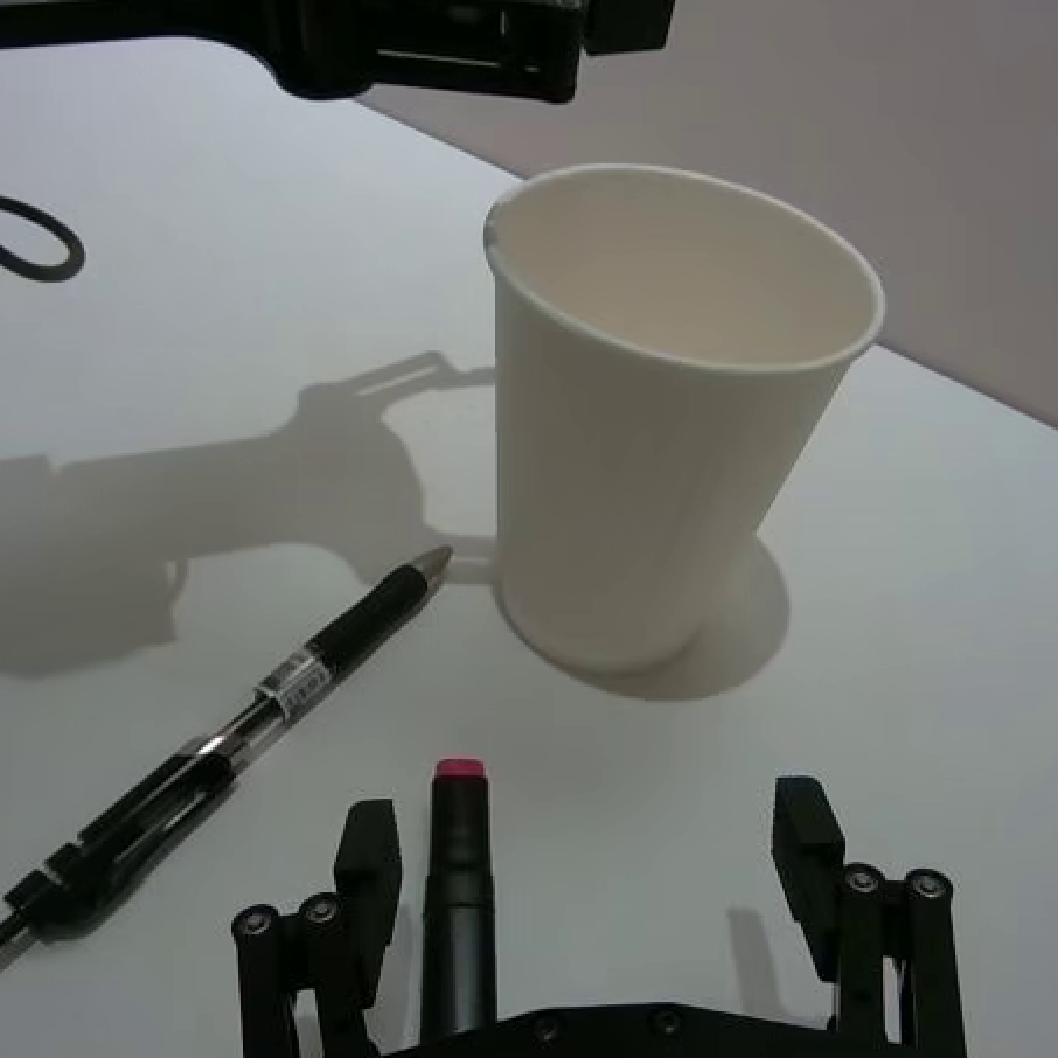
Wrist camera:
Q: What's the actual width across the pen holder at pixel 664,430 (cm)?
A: 7
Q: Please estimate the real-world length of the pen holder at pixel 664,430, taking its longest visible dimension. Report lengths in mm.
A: 122
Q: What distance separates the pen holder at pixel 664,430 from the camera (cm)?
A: 18
